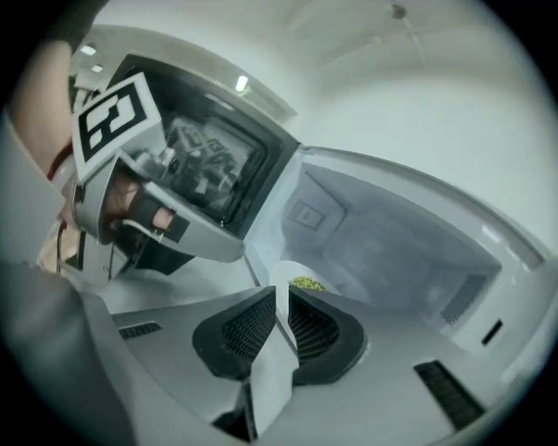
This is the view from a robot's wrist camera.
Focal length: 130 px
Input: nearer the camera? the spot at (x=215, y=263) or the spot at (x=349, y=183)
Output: The spot at (x=349, y=183)
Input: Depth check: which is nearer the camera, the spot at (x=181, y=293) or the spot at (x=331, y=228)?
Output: The spot at (x=181, y=293)
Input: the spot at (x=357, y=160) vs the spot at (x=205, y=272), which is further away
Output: The spot at (x=205, y=272)
